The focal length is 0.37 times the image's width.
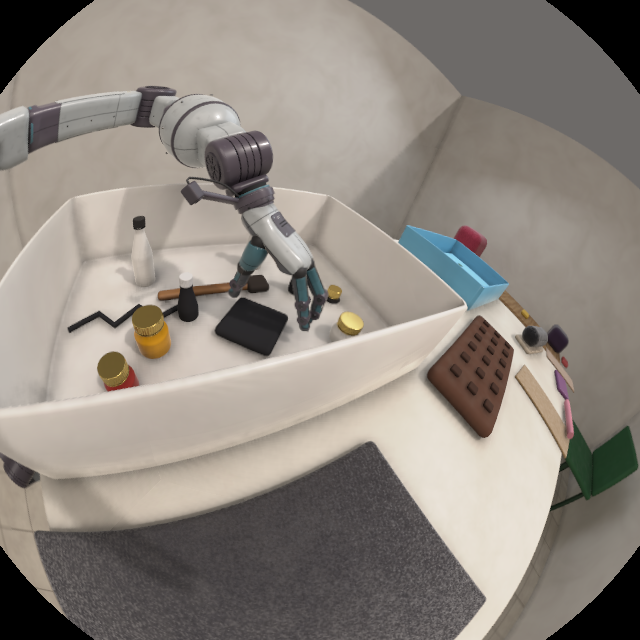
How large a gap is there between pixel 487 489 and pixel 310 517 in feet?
1.229

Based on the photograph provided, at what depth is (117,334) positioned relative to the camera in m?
0.308

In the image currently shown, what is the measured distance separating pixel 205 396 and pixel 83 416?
10.0cm

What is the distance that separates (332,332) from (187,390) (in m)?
0.343

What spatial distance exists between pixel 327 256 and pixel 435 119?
9.653 feet

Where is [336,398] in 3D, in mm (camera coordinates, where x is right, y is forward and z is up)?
(24, 324, -112)

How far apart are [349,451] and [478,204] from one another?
3.012 meters

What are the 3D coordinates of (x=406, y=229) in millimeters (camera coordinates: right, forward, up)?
(412, 1015, 431)

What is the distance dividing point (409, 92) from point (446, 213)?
158.4 cm

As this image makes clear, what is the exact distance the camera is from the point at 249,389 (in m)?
0.178

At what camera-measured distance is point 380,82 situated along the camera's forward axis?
139.5 centimetres

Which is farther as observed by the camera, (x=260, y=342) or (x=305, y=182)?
(x=305, y=182)

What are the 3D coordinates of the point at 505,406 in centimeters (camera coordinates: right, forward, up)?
(53.3, 49.9, -24.9)

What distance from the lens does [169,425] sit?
0.157 m

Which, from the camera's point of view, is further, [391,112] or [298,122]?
[391,112]

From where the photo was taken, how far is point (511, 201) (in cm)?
177.0

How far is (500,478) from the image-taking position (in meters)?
0.325

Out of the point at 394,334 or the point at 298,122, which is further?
the point at 298,122

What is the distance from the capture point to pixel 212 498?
0.213 metres

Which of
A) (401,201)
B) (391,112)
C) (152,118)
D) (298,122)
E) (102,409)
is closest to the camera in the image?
(102,409)

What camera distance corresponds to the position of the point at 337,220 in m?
0.654

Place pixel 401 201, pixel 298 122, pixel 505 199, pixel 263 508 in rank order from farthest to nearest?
1. pixel 401 201
2. pixel 505 199
3. pixel 298 122
4. pixel 263 508

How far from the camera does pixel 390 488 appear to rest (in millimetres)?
270
